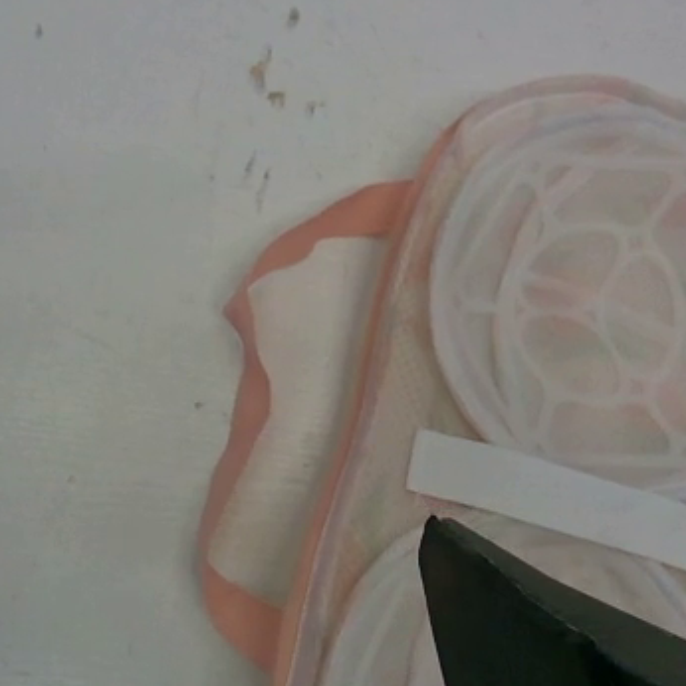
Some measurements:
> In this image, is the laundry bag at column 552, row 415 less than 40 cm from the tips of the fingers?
yes
